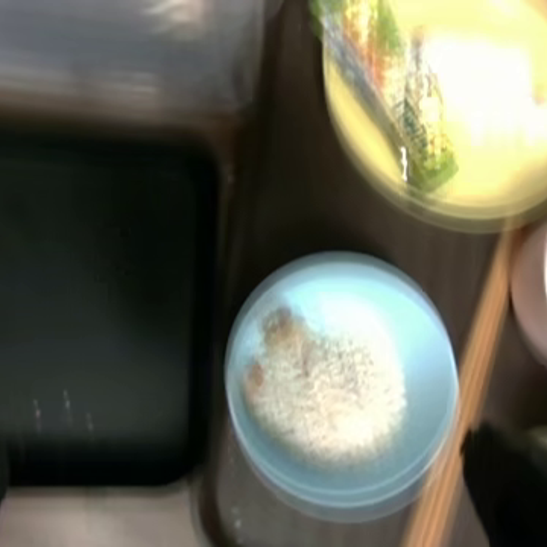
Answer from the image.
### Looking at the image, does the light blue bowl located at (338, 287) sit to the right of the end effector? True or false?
true

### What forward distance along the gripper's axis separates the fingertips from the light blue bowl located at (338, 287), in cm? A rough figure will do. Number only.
18

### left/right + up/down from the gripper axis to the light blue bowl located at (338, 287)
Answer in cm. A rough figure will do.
6 right, 6 down

